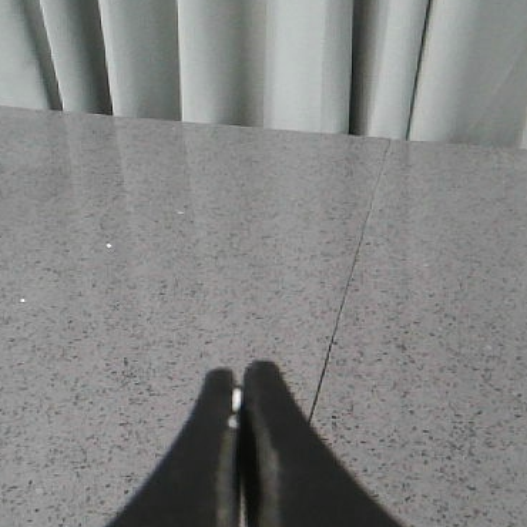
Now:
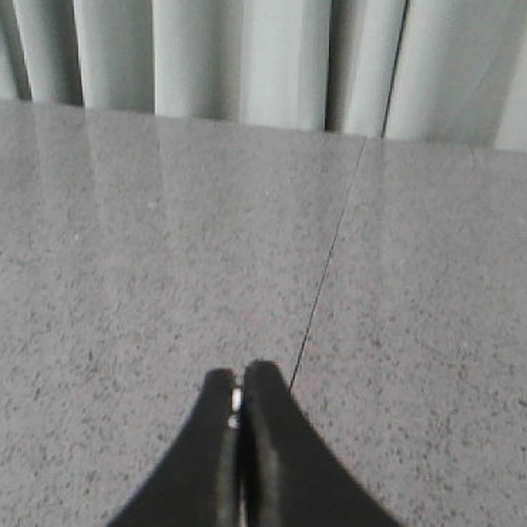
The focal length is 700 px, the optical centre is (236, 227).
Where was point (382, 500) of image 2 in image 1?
[407, 500]
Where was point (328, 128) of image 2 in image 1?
[352, 132]
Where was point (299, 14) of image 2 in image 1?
[322, 20]
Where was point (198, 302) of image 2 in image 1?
[227, 308]
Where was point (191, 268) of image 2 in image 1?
[220, 274]
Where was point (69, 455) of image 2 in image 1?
[108, 457]
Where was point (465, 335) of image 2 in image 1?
[488, 338]
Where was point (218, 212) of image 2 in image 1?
[245, 218]
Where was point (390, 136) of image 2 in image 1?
[415, 138]
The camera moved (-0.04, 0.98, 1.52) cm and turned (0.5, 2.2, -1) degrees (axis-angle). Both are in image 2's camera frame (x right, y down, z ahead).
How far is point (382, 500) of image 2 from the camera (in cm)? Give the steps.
Match in image 1: (407, 500)
Lens distortion: small
Corrected for the turn = (407, 500) rotated by (-0.5, -2.2, 1) degrees = (375, 507)
Shift in x = 375 - 382 = -7 px, too small to triangulate
Depth by eye ≈ 32.4 cm
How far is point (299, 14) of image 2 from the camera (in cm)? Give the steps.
Match in image 1: (322, 20)
Lens distortion: small
Corrected for the turn = (322, 20) rotated by (-0.5, -2.2, 1) degrees = (298, 29)
Shift in y = 29 - 14 = 15 px
Pixels from centre = 29 - 227 = -198 px
Depth = (focal length * move down - pixels from centre * move ahead) / shift = (700 * 0.98 - (-198) * 1.52) / 15 = (686 - (-300.96)) / 15 = 986.96 / 15 = 65.8 cm
